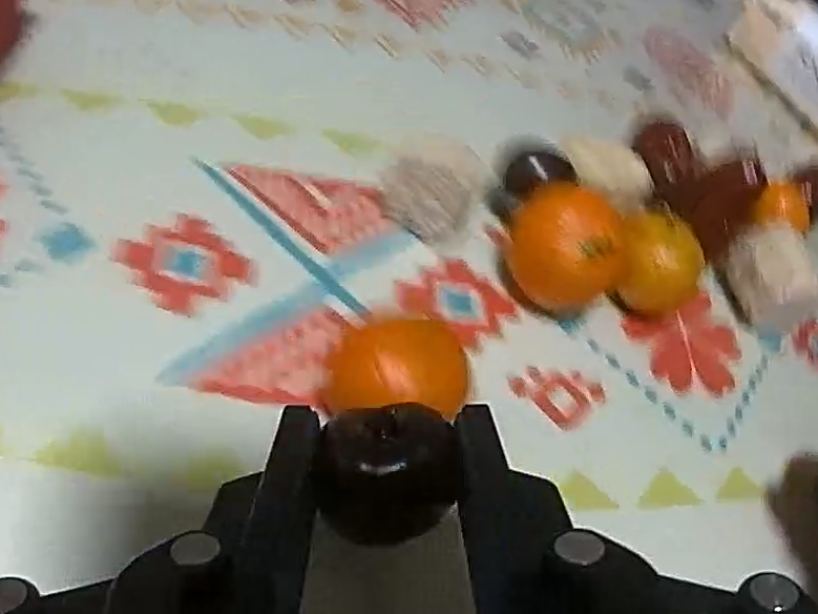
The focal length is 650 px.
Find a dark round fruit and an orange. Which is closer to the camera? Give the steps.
Dark round fruit: at (386, 468), depth ~ 10.4 cm
Orange: at (380, 364), depth ~ 13.5 cm
Compare the depths: 10.4 < 13.5
Closer: dark round fruit
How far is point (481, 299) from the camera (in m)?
0.19
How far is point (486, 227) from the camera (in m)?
0.21
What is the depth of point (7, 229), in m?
0.16
